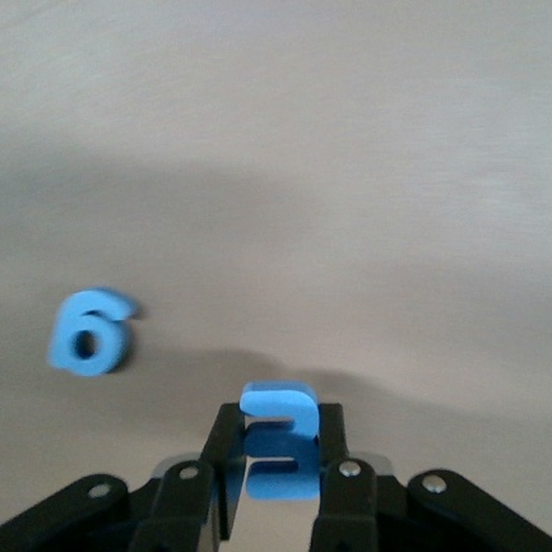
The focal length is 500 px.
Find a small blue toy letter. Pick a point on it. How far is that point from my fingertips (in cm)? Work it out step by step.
Where the fingertips would meet: at (281, 427), depth ≈ 16.4 cm
Small blue toy letter: at (91, 334), depth ≈ 18.6 cm
Forward = object depth − fingertip depth = 18.6 − 16.4 = 2.2 cm
Right of the fingertips ≈ -7.4 cm
Down from the fingertips ≈ -2.7 cm
Straight-line distance = √(forward² + right² + down²) = √(2.2² + (-7.4)² + (-2.7)²) = 8.2 cm
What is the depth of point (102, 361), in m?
0.18
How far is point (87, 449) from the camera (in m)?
0.19
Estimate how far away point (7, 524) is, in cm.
9.7
